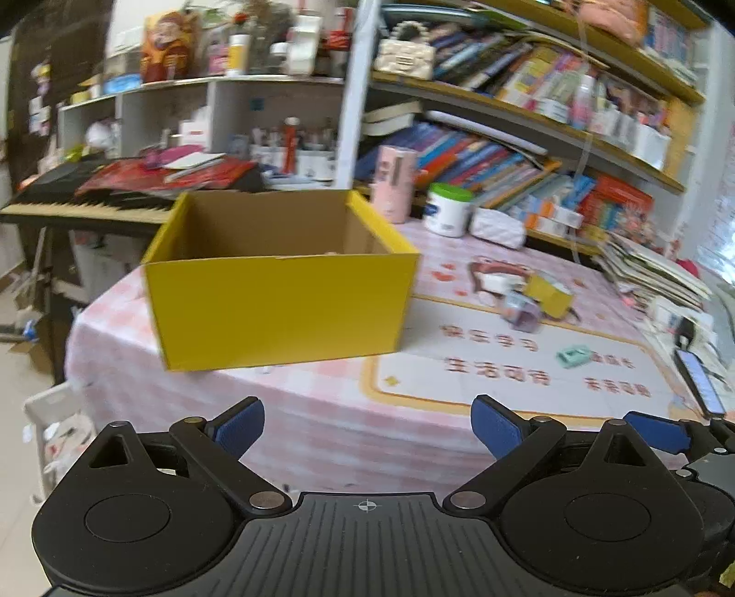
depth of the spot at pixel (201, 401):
13.1 inches.
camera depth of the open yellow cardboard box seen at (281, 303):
11.3 inches.
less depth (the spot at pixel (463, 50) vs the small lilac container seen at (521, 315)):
The small lilac container seen at (521, 315).
